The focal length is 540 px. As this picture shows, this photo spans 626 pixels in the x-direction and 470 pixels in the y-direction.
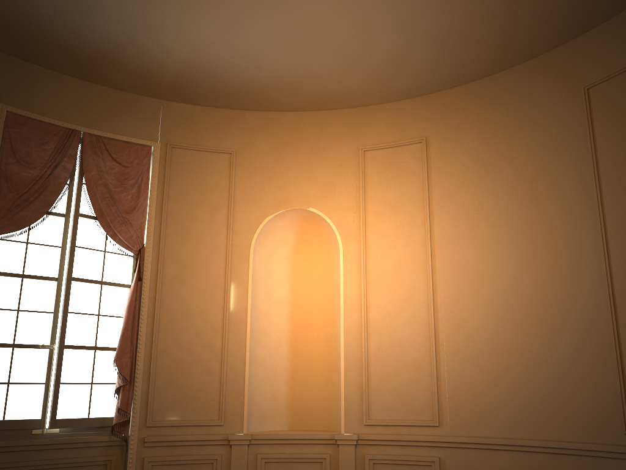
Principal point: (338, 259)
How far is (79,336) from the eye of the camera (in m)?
4.98

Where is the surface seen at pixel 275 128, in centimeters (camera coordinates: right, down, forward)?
(-68, -143, 590)

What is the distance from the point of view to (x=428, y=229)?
5282 millimetres

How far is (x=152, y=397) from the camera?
198 inches

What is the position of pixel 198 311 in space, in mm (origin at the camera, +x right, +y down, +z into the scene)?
(-1374, 502, 5334)

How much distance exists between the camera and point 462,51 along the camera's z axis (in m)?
4.90

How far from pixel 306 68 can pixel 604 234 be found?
9.94 ft

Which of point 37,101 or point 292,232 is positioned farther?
point 292,232

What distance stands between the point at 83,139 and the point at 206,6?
6.21ft

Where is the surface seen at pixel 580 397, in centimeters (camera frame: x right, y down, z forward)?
(189, 107, 423)

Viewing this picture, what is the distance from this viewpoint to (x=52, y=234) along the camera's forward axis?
509cm

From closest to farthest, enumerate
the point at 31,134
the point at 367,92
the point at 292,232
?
1. the point at 31,134
2. the point at 367,92
3. the point at 292,232

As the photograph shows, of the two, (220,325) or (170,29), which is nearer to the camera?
(170,29)

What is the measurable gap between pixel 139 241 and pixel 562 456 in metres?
4.22

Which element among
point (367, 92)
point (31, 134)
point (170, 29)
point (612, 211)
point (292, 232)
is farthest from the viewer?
point (292, 232)

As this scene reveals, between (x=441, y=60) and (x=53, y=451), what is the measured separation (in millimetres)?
4955

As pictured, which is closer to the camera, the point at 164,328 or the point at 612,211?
the point at 612,211

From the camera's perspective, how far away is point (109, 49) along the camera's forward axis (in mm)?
4859

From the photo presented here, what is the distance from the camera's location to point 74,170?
5142mm

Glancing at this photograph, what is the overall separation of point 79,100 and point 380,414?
4189mm

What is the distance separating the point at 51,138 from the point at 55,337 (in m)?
1.84

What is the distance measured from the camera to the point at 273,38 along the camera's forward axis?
4725 millimetres

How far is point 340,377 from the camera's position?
538 centimetres
